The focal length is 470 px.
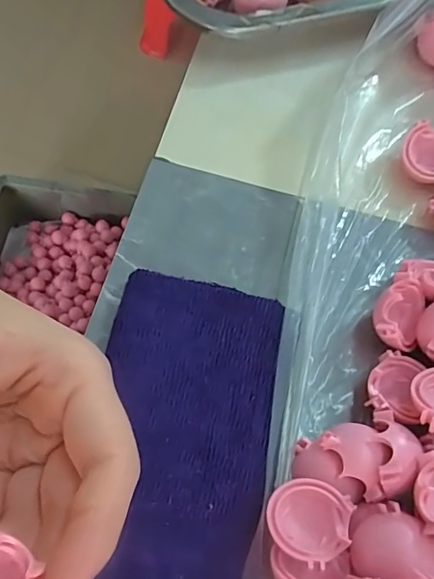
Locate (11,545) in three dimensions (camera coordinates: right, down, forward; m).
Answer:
(-0.050, 0.062, 0.100)

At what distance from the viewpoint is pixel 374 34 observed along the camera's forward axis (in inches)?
10.88

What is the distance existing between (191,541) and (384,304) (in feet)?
0.40

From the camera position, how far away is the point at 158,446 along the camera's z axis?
174 millimetres

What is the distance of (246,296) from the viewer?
209 millimetres

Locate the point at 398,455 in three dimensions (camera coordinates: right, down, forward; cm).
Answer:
(6.4, 6.0, 16.3)

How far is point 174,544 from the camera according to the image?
15.5 cm

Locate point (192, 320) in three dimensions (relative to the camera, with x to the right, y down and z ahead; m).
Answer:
(-0.011, 0.015, 0.204)

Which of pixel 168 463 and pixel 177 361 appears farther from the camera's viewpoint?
pixel 177 361

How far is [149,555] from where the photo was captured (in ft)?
0.50

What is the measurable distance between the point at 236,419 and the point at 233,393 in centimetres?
1.1

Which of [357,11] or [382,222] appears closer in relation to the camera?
[382,222]

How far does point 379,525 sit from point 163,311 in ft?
0.39

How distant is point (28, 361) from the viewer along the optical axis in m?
0.14

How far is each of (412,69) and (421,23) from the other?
0.069 ft

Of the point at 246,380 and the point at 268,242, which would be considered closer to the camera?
the point at 246,380

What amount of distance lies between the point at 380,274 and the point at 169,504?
144 millimetres

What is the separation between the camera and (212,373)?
0.630 feet

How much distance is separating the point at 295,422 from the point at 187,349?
2.15 inches

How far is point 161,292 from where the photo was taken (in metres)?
0.21

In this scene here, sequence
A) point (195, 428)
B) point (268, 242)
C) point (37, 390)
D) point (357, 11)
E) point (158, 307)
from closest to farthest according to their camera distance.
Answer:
1. point (37, 390)
2. point (195, 428)
3. point (158, 307)
4. point (268, 242)
5. point (357, 11)

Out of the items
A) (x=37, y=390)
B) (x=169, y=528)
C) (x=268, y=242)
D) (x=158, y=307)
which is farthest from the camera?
(x=268, y=242)

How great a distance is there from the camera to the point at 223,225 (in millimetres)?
236
